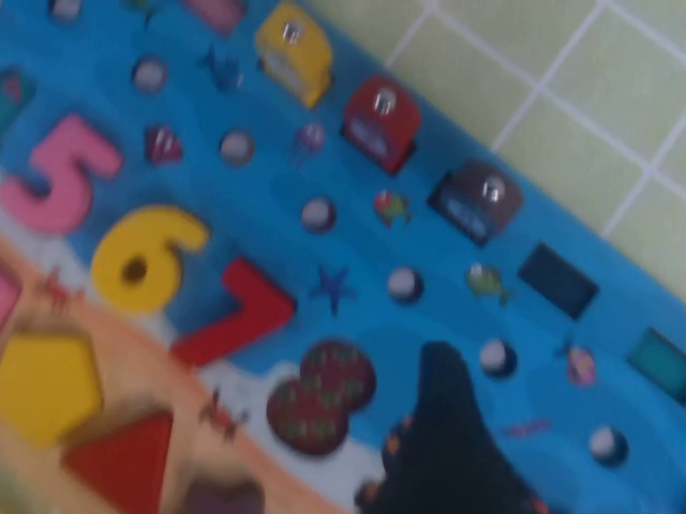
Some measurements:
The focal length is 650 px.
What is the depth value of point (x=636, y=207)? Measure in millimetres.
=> 231
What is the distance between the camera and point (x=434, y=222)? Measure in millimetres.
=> 226
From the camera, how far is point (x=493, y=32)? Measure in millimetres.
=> 238
